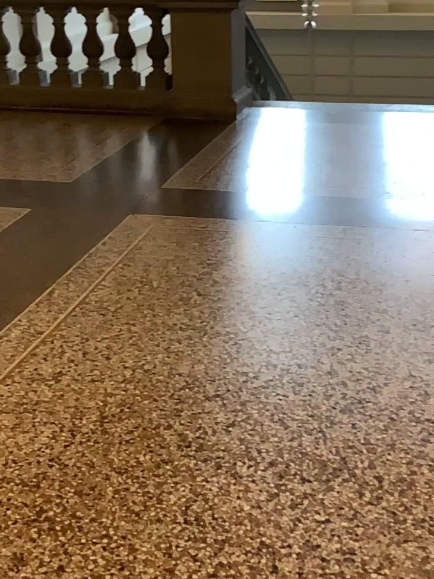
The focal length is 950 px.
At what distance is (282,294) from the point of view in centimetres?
392

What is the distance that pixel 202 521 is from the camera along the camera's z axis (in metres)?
2.47

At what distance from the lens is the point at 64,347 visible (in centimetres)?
347

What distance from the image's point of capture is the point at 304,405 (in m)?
3.04

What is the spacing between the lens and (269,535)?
2.42 meters

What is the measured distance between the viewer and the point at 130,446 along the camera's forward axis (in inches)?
112

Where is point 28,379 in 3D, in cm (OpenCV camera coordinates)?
(-64, 31, 325)

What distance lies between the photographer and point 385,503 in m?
2.53

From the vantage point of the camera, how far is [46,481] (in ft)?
8.74

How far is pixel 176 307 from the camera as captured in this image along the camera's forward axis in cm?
380
